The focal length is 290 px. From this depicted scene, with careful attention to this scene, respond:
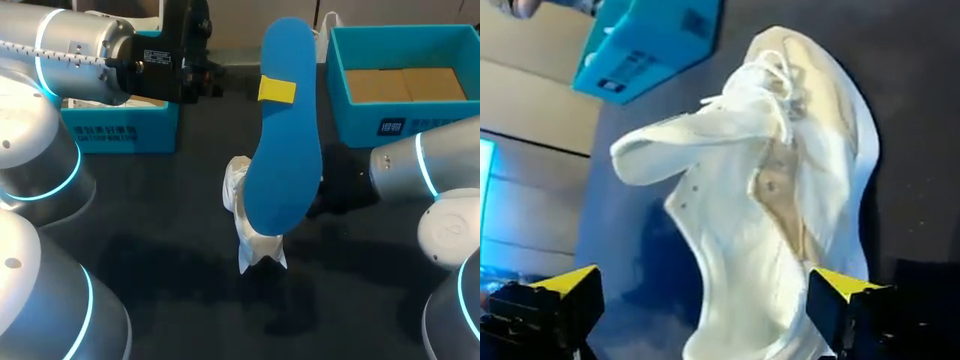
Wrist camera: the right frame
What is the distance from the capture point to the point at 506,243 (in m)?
1.543

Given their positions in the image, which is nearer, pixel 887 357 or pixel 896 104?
pixel 887 357

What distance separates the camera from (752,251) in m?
0.193

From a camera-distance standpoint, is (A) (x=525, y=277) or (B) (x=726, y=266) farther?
(A) (x=525, y=277)

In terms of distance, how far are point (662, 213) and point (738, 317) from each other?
27.4 centimetres

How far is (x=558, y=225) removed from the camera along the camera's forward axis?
5.831ft

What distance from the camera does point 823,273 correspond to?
0.103 m

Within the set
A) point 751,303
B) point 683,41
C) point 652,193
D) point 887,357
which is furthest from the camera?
point 652,193

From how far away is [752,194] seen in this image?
0.432 feet

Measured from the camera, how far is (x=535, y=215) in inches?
65.11

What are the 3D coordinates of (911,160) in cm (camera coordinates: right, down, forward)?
(14.0, -1.3, 17.6)

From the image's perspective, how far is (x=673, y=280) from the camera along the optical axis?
374 mm

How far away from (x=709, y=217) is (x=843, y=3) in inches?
9.79

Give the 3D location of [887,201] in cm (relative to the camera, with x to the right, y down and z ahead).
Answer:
(12.4, 1.7, 18.7)

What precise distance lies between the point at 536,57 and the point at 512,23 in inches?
15.29

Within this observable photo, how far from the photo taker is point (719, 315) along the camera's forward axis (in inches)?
6.91

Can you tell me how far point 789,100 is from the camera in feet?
0.586

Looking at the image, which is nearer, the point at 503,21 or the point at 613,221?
the point at 613,221

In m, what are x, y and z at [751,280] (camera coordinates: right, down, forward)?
(0.021, 0.068, 0.187)

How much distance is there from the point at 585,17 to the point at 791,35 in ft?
7.885

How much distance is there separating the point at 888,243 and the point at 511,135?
6.473 feet

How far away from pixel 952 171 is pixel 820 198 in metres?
0.105

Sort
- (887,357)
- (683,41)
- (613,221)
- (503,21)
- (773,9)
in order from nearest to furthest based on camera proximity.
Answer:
(887,357)
(773,9)
(683,41)
(613,221)
(503,21)
